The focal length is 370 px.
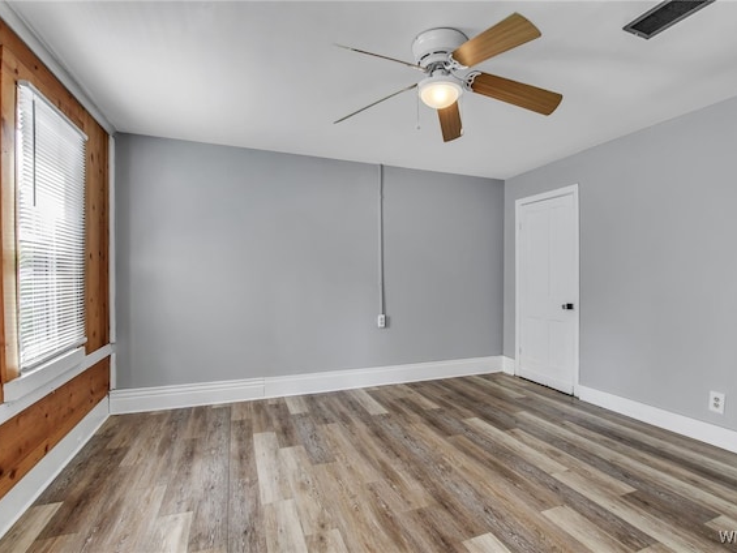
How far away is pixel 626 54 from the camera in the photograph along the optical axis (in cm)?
203

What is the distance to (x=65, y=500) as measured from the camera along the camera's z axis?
2.07 meters

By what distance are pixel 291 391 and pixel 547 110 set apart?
3.25 metres

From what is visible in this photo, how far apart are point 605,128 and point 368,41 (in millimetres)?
2292

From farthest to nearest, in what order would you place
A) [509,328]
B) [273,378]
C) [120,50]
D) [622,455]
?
[509,328] > [273,378] > [622,455] > [120,50]

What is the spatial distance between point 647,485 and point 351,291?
2.85 meters

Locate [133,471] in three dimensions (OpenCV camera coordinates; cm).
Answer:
(-146, 121, 236)

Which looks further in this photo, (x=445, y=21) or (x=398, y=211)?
(x=398, y=211)

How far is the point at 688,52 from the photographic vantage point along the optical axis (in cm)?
200

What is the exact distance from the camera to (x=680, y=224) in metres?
2.83

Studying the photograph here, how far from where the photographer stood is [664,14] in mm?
1695

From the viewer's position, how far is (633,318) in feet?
10.4

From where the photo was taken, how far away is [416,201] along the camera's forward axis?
171 inches

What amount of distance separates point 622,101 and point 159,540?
12.5ft

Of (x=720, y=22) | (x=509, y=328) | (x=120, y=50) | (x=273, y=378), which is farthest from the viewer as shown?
(x=509, y=328)

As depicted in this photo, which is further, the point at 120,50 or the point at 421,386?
the point at 421,386

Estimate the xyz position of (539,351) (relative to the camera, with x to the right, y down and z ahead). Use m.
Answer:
(1.94, 0.85, 4.14)

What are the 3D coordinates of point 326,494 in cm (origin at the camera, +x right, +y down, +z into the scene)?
(-23, 122, 208)

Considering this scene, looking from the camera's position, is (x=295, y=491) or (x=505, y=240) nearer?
(x=295, y=491)

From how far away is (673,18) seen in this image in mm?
1720

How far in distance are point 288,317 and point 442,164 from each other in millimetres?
2378

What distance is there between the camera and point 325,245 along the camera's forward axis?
3.94 m

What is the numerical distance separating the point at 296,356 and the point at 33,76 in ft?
9.22
